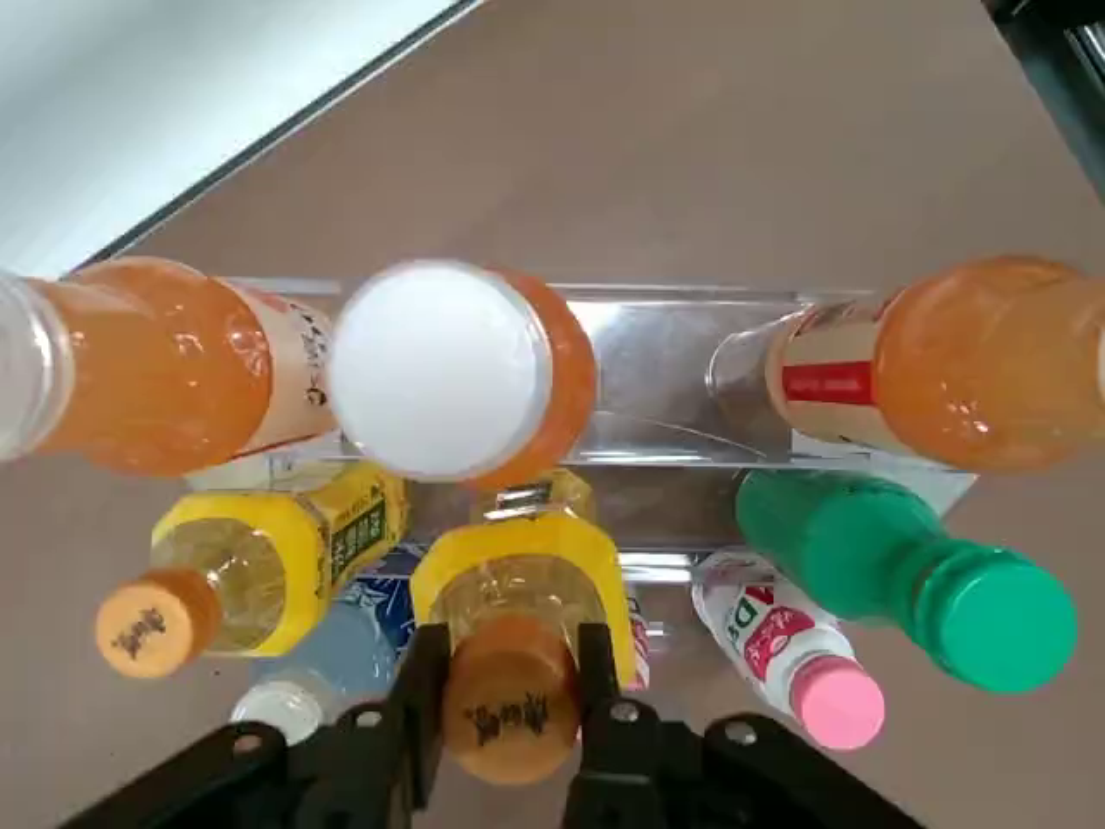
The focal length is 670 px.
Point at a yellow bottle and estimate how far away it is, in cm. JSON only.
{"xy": [251, 565], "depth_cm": 22.3}
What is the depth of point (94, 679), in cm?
50.9
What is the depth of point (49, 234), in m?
0.493
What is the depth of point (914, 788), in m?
0.514
